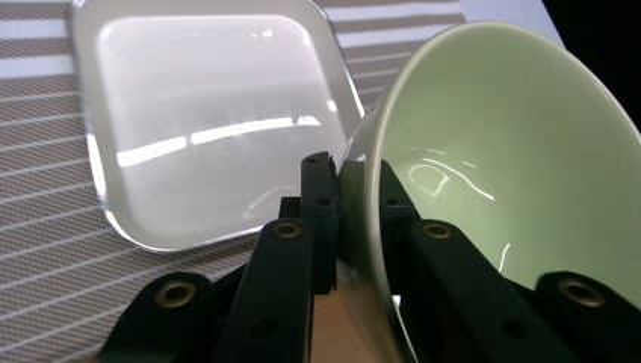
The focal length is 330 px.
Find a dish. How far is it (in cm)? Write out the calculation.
Location: (219, 96)
Endpoints: (88, 132), (354, 92)
Size in pixels = sqrt((354 - 88)^2 + (132 - 92)^2) = 269 px
Actual size ≈ 15.7 cm
Depth = focal length * actual size / size in pixels = 330 * 15.7 / 269 = 19.3 cm
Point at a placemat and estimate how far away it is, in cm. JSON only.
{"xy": [76, 273], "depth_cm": 15.1}
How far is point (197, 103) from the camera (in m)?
0.192
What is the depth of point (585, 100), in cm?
10.5
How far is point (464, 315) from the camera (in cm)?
5.1
